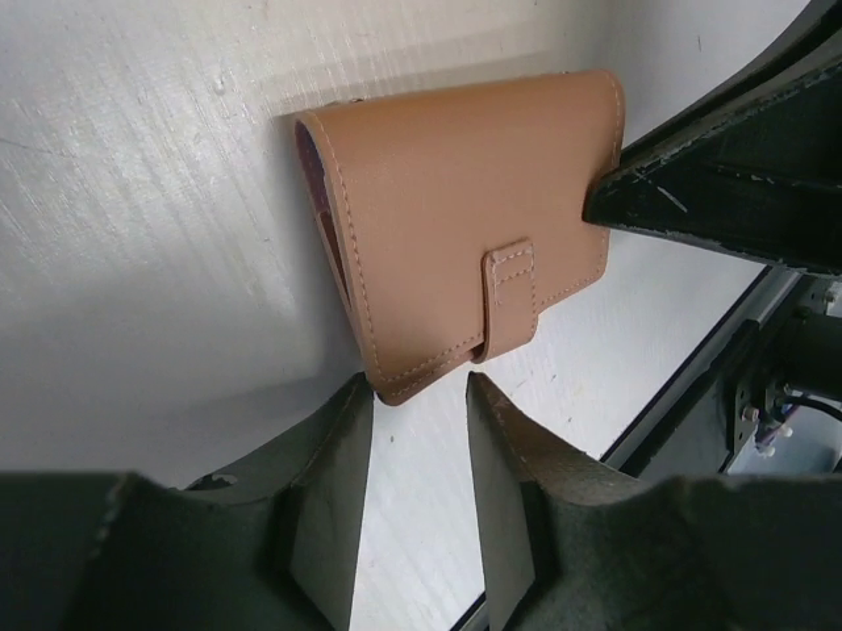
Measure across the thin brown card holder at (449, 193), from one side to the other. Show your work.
Physical size ~ 7.6 cm
Opposite edges: (451, 90), (521, 343)
Size in the image = sqrt((521 - 451)**2 + (343 - 90)**2) = 263 px
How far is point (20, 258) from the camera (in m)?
0.093
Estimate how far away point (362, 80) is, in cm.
13.0
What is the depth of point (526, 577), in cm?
6.8
